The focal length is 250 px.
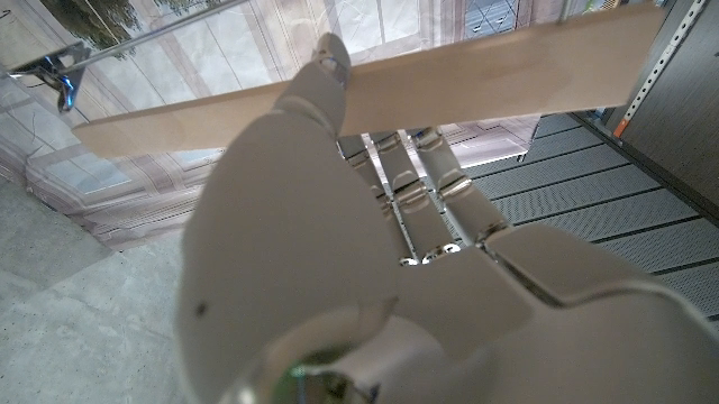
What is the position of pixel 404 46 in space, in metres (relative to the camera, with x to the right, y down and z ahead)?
(0.117, -0.344, 0.576)

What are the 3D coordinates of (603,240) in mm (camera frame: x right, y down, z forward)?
(1302, 154, 1302)

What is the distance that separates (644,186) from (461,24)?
1.670 meters

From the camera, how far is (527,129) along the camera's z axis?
76.3 centimetres

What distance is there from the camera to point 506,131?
0.760 metres

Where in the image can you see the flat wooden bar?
(472,67)

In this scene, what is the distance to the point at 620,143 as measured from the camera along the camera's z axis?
1.576 metres

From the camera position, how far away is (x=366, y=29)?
21.57 inches

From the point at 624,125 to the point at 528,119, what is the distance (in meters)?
1.443

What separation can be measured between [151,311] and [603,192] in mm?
2415

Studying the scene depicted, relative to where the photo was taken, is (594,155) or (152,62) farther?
(594,155)

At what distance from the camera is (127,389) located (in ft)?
3.067

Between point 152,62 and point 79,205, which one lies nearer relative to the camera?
point 152,62

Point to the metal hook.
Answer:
(56, 67)

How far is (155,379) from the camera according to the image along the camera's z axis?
1.037 meters

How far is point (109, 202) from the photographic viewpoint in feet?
2.666

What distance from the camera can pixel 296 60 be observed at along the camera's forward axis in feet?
1.889

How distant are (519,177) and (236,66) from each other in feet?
5.708
